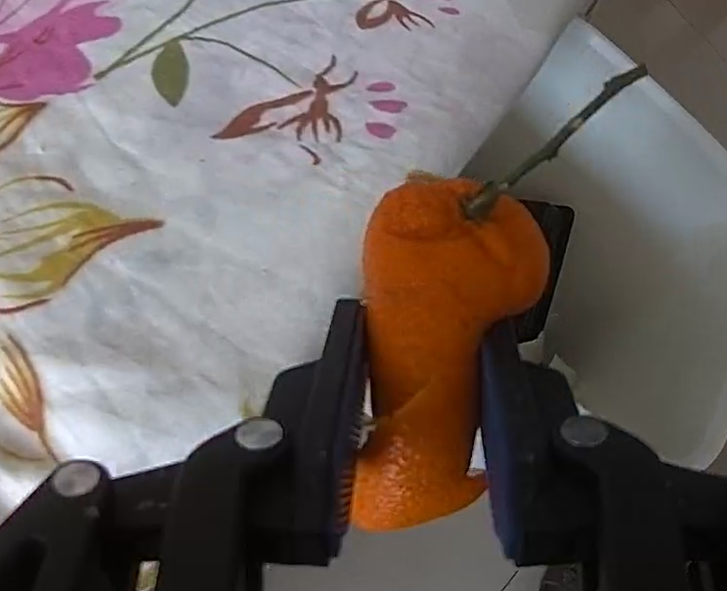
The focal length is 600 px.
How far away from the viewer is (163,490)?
7.7 centimetres

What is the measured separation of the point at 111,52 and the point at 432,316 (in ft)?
0.470

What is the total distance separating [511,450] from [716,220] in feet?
1.189

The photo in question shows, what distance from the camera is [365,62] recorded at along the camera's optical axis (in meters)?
0.203

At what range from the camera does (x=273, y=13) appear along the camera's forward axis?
199mm

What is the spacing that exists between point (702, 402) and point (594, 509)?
0.888ft

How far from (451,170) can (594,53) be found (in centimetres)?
20.5

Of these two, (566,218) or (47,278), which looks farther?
(566,218)

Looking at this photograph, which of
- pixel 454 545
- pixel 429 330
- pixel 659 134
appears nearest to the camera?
pixel 429 330

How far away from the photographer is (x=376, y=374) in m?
0.110

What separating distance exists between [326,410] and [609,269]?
426 millimetres

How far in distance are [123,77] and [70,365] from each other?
92 mm

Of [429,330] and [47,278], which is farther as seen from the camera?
[47,278]

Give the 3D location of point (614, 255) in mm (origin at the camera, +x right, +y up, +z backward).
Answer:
(197, 27, -446)

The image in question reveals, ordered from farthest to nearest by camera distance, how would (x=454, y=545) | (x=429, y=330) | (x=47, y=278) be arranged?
(x=454, y=545) → (x=47, y=278) → (x=429, y=330)

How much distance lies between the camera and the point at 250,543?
6.6 cm

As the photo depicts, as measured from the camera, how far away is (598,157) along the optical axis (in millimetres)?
391

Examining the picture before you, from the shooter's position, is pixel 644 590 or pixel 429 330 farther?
pixel 429 330

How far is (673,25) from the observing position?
813 mm

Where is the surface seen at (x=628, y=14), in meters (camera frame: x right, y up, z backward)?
(0.405, 0.417, -0.777)

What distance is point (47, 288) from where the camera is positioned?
0.148m

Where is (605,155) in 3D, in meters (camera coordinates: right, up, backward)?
(0.169, 0.094, -0.387)

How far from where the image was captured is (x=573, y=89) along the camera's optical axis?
36.3cm
